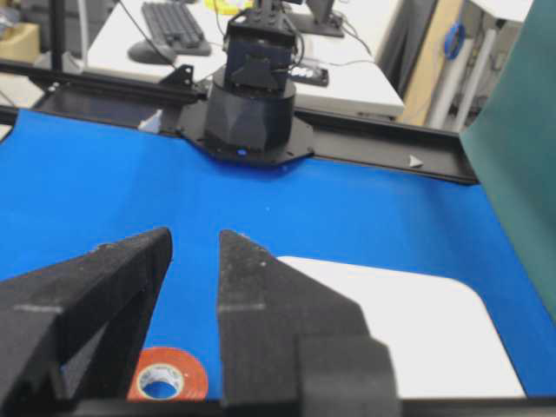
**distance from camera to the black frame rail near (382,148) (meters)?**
Close to 0.905 meters.

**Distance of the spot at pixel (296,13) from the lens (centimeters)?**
That's 167.8 centimeters.

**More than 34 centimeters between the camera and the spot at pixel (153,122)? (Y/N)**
Y.

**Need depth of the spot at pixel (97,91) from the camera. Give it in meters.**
Depth: 0.914 meters.

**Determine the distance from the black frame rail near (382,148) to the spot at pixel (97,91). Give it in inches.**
Estimated: 18.5 inches.

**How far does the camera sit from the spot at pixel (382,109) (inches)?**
Close to 48.8 inches.

